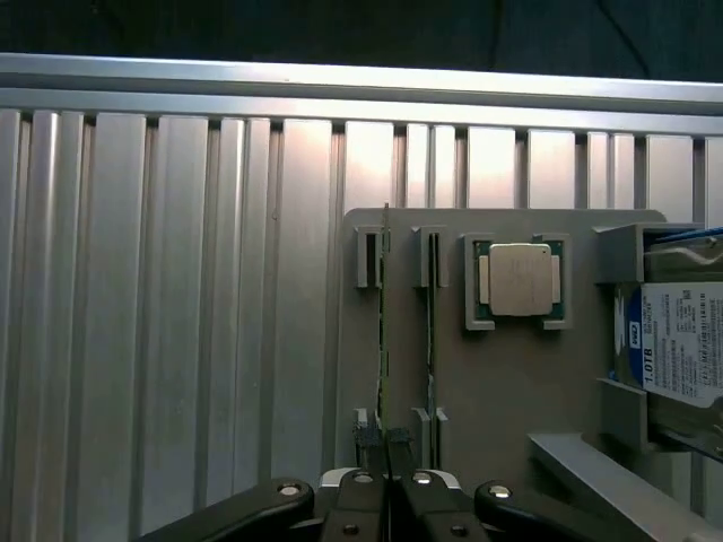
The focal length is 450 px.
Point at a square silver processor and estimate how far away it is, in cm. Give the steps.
Pixel: (523, 288)
Edges: (523, 244), (523, 315)
Size in the image = 315 - 244 = 71 px
Real size ≈ 4.2 cm
Depth = focal length × real size / size in the image = 450 × 4.2 / 71 = 26.6 cm
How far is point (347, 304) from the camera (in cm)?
27.9
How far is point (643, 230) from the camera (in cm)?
24.6
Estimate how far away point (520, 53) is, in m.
1.168
